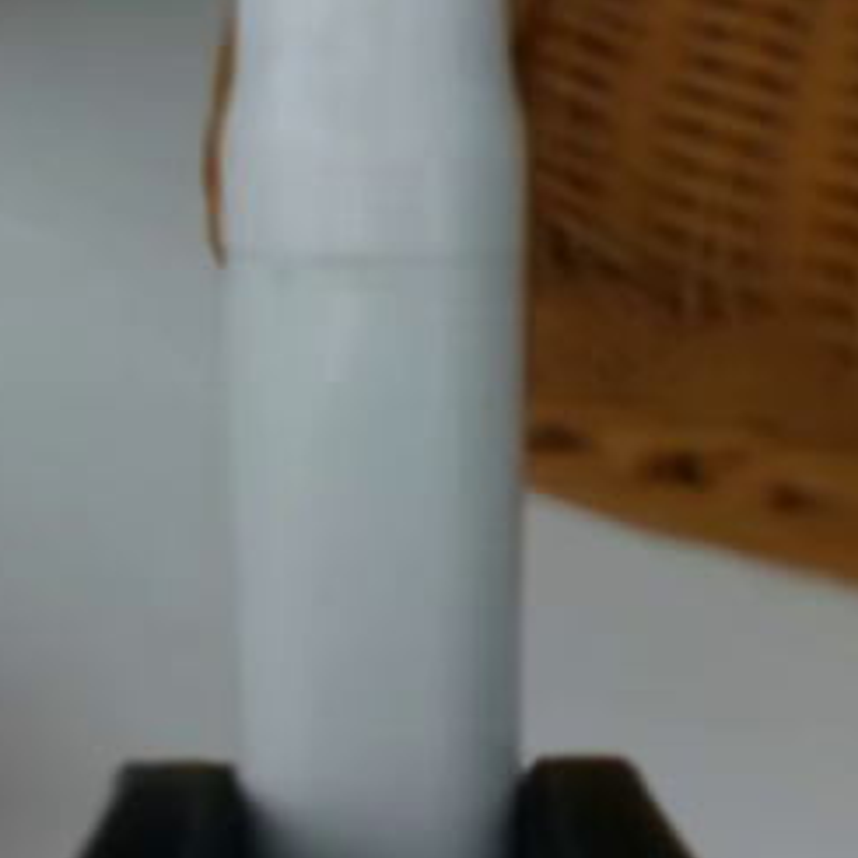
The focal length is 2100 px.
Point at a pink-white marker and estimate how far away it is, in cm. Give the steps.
Pixel: (376, 117)
Opposite edges: (232, 332), (523, 332)
Span in the image = 523 - 232 = 291 px
Physical span ≈ 1.4 cm
Depth = focal length × physical span / span in the image = 2100 × 1.4 / 291 = 10.1 cm
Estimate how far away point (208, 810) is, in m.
0.100
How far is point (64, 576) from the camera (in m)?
0.309
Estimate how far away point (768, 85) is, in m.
0.302
